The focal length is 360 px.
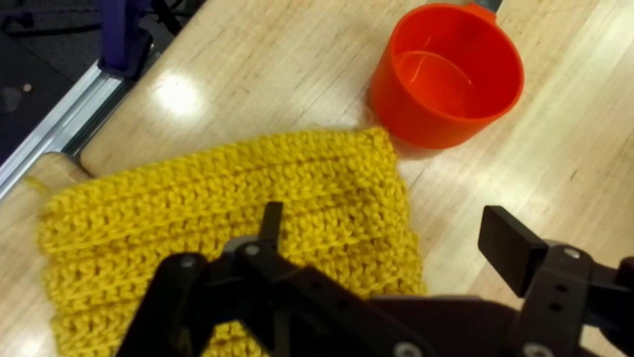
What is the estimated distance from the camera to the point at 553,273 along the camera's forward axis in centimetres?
9.6

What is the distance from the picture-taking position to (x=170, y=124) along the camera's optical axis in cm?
19.2

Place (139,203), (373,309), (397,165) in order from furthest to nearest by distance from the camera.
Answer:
(397,165), (139,203), (373,309)

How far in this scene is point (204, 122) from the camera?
0.193 meters

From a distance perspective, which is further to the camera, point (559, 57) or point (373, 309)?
point (559, 57)

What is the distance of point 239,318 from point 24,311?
0.446ft

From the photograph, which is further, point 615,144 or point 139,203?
point 615,144

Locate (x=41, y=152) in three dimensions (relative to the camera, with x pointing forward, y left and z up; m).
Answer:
(0.249, 0.189, 0.018)

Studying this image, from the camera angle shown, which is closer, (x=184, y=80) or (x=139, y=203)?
(x=139, y=203)

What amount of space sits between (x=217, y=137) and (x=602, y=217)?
207 mm

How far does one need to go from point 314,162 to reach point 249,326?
0.081 meters

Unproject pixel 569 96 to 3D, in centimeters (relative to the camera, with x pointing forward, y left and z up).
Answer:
(19.9, -13.8, 4.5)

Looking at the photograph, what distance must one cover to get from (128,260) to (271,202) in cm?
7.0

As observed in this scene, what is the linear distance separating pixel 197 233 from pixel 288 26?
0.120 metres

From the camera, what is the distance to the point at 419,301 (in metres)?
0.095

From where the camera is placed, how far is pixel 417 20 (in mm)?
174

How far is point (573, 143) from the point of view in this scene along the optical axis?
19.6 centimetres

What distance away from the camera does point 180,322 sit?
8.4cm

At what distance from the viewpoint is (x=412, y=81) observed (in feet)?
0.643

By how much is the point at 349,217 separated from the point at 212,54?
115 mm

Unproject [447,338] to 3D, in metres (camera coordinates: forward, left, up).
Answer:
(0.082, -0.029, -0.036)

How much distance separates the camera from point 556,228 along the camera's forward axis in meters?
0.191

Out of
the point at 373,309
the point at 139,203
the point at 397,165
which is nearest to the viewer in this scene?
the point at 373,309
